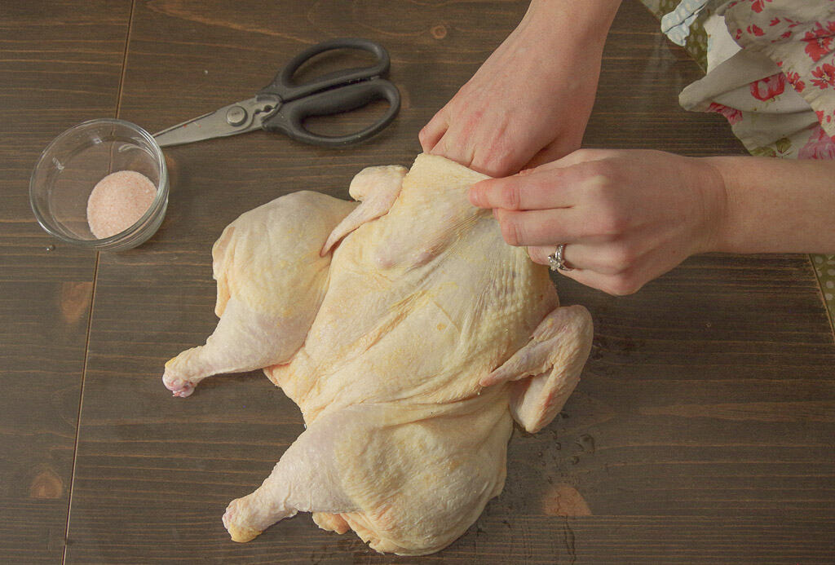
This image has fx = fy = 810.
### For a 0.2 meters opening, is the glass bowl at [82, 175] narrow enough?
Yes

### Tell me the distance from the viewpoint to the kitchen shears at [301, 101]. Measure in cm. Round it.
About 58 centimeters

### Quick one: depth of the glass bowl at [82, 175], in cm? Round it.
About 59 centimeters

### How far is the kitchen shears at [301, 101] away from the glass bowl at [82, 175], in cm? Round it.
About 17 centimeters

